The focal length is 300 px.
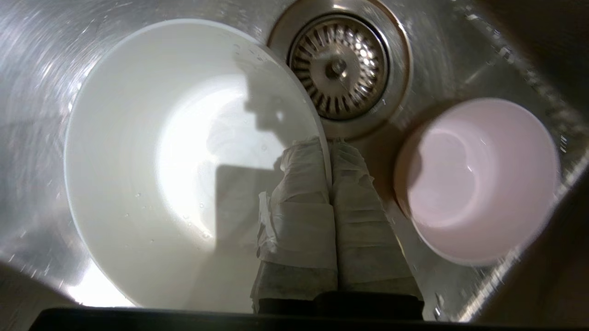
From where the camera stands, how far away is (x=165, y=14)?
250 mm

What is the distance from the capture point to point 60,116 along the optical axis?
0.254m

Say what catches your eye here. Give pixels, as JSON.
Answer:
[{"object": "white bowl", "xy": [184, 160]}, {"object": "drain strainer", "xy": [338, 67]}]
